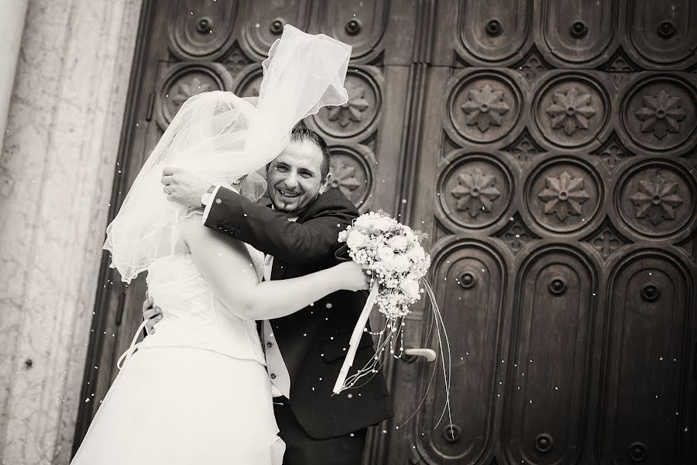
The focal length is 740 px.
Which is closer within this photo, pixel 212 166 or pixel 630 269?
pixel 212 166

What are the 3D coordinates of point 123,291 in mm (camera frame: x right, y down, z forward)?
(-1302, 343, 4305)

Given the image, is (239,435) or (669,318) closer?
(239,435)

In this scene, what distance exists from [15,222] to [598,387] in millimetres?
3270

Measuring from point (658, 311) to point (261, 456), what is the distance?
7.54 feet

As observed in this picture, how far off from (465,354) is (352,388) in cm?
133

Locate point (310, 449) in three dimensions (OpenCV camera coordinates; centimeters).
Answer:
(-14, 77, 265)

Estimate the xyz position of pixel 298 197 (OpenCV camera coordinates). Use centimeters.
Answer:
(-19, -13, 283)

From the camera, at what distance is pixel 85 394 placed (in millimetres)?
4207

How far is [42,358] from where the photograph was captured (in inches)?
161

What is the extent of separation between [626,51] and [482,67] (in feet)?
2.50

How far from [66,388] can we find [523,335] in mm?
2516

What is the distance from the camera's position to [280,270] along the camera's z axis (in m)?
2.77

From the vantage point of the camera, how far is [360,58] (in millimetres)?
4254

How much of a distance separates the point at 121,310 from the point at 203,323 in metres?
1.92

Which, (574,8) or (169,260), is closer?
(169,260)

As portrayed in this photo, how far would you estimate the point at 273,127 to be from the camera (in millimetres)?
2652

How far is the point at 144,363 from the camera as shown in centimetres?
250

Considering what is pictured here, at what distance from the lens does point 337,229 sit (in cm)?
264

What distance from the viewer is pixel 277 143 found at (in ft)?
8.72

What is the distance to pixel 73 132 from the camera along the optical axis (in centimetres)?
422
